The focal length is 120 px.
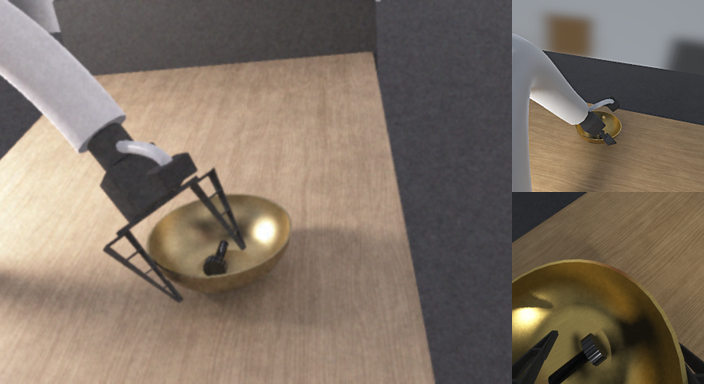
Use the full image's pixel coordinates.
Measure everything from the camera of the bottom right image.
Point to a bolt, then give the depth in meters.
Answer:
(576,362), 0.117 meters

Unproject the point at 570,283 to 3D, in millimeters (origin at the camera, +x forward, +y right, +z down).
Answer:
(140, -43, -5)

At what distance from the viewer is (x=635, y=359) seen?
4.69 inches

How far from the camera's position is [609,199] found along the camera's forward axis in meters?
0.234

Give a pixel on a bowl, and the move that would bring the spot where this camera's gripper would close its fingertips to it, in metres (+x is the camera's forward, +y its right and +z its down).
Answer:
[576,315], offset (0.029, -0.038, -0.010)

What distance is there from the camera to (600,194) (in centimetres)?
24.2

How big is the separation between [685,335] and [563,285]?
145 millimetres

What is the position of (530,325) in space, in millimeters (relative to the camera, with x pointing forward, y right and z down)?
(142, -88, 43)

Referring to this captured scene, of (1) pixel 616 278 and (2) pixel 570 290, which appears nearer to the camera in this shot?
(1) pixel 616 278

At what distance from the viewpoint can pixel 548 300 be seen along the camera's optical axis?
0.477 feet

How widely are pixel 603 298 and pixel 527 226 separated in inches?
73.98

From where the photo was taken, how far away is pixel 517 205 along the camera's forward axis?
1737mm

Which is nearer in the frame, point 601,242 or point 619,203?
point 601,242

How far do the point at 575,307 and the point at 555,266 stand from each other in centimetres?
5.6

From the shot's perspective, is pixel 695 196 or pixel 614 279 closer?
pixel 614 279

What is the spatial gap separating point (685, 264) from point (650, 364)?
5.16 inches

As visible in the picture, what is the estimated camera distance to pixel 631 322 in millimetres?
127

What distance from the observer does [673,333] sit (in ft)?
0.281

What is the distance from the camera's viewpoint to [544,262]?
196 millimetres
